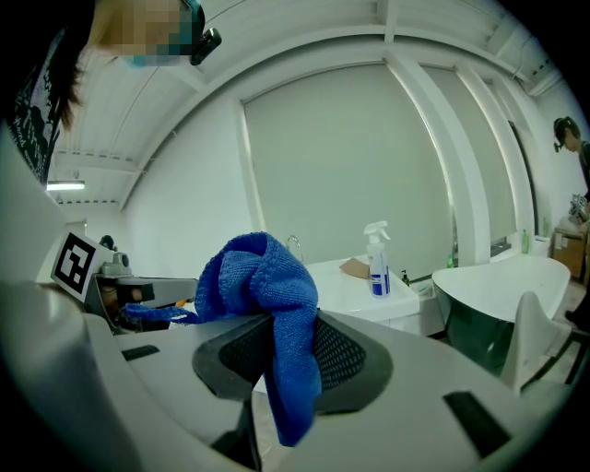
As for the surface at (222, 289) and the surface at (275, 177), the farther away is the surface at (275, 177).
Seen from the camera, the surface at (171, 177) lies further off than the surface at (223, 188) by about 25.0 centimeters.
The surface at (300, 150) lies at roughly 100.4 centimeters from the camera.
